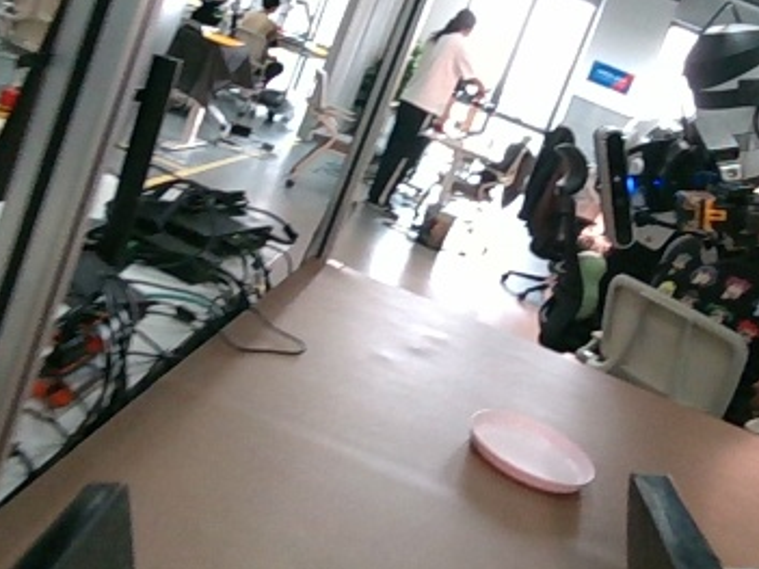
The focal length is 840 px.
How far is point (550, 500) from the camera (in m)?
1.066
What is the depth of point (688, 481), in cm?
131.6
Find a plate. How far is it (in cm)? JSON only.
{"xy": [520, 446], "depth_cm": 117.0}
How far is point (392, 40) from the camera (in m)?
1.652
